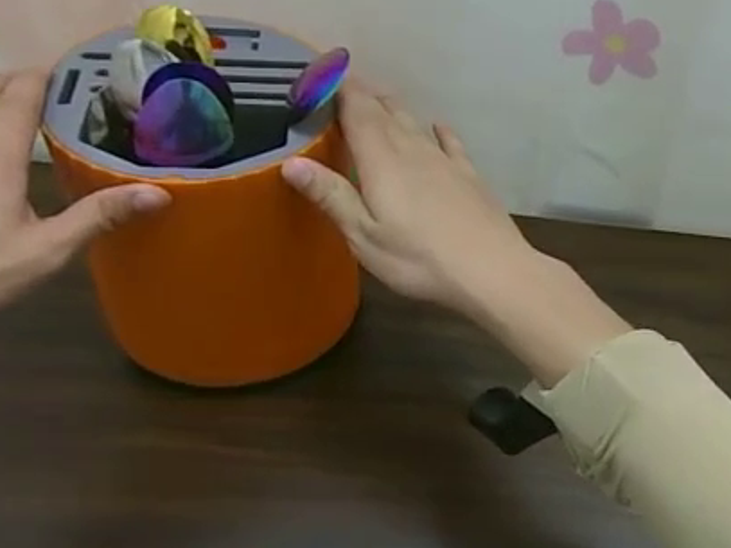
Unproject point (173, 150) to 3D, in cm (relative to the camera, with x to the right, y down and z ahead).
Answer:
(-9.0, -6.8, 48.9)

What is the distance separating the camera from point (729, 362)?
0.623m

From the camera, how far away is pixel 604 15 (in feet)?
1.976

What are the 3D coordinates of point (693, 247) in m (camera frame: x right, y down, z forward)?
(0.264, -0.024, 0.716)

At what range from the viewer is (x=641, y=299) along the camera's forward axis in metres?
0.683

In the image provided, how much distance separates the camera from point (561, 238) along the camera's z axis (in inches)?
29.61

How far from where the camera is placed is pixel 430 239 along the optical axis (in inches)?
17.42

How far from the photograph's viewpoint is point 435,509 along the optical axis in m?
0.589

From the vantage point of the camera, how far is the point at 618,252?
0.725 meters

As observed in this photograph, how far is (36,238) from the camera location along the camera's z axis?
0.455 metres

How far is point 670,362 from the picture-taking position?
0.387 metres
